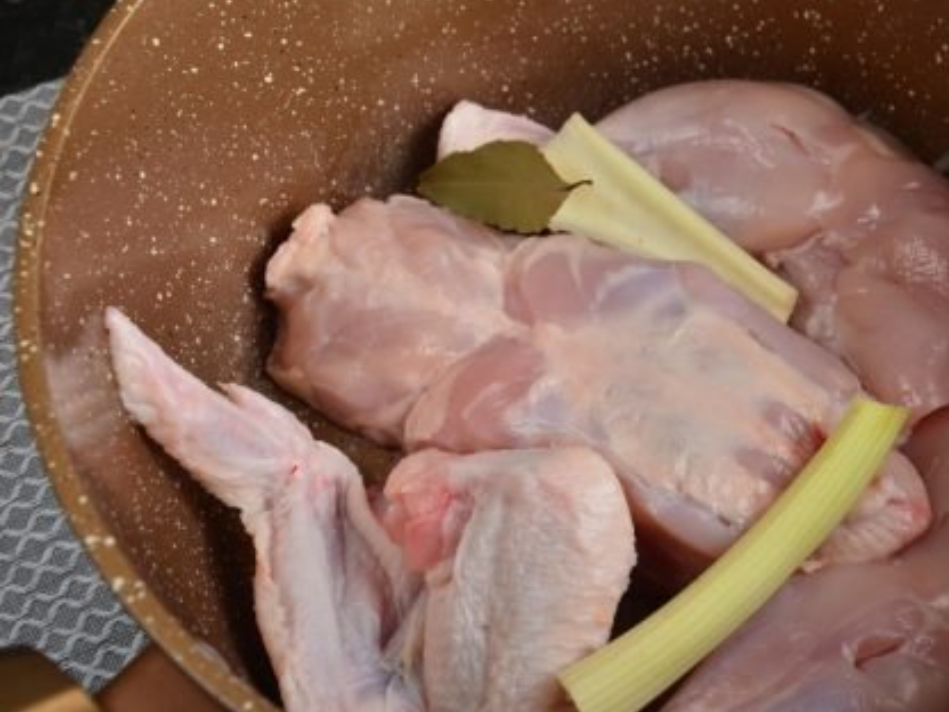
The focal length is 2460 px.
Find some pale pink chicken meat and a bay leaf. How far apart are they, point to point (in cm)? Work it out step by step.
Pale pink chicken meat: pixel (829, 227), depth ~ 68.1 cm
Bay leaf: pixel (498, 185), depth ~ 68.0 cm
Difference in the image plane ~ 9.2 cm
Depth difference = 68.1 - 68.0 = 0.1 cm
Distance = sqrt(difference in the image plane**2 + depth difference**2) = sqrt(9.2**2 + 0.1**2) = 9.2 cm
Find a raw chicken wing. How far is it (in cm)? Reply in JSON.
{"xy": [297, 546], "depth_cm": 61.7}
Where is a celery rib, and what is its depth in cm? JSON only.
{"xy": [733, 576], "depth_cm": 60.5}
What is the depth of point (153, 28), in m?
0.62
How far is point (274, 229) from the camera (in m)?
0.68
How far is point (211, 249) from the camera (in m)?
0.66
